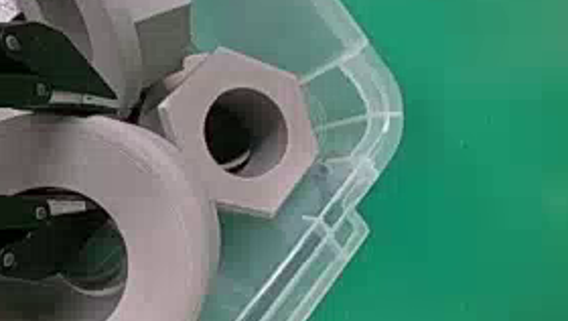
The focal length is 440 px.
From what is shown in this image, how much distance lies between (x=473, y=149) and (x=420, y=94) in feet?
0.308

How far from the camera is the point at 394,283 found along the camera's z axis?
417 millimetres

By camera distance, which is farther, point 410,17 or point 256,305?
point 410,17

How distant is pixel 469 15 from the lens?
508 millimetres

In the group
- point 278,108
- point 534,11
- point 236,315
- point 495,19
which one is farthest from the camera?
point 534,11

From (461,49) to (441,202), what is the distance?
0.589ft

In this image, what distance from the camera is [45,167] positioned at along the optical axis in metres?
0.142

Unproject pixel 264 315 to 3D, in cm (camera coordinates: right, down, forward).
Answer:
(-0.9, 7.2, 20.3)

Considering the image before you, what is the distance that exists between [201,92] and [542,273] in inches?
19.26

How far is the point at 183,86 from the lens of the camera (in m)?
0.229

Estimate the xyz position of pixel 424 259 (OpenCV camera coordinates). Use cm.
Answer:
(14.1, 9.9, 43.8)

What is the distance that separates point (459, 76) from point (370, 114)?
0.286 metres

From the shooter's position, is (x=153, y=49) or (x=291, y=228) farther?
(x=291, y=228)

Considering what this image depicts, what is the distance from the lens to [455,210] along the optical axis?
0.465 metres

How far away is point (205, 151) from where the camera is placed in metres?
0.230

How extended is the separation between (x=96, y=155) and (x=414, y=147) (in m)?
0.362

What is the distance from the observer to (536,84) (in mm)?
557

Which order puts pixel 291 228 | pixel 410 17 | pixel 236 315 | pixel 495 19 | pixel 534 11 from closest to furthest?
pixel 236 315 → pixel 291 228 → pixel 410 17 → pixel 495 19 → pixel 534 11

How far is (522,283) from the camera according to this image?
0.502 m

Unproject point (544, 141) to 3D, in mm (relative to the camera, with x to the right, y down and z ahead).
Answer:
(334, -25, 551)

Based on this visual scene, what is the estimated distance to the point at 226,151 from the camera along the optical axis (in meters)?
0.298

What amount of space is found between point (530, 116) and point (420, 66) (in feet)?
0.617
